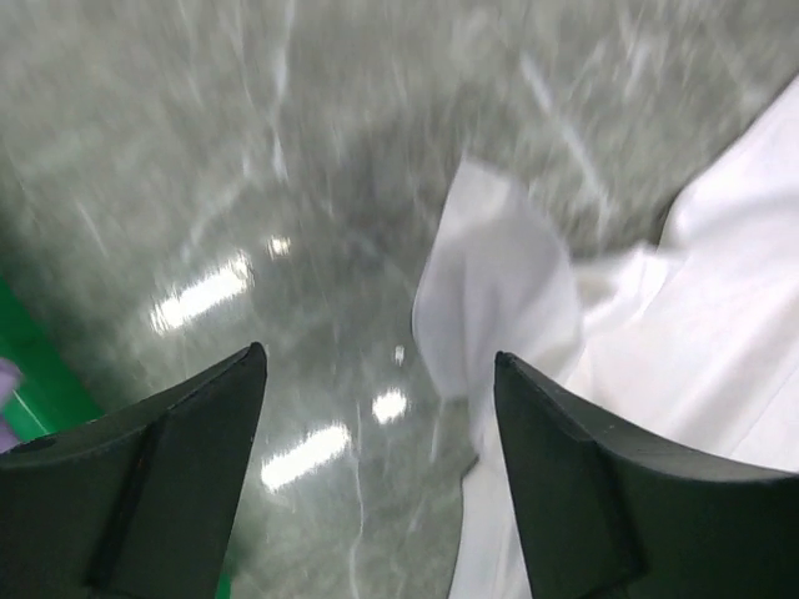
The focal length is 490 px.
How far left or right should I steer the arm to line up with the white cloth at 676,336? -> Right: 17.7 centimeters.
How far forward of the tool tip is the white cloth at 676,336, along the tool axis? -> About 9.6 centimeters.
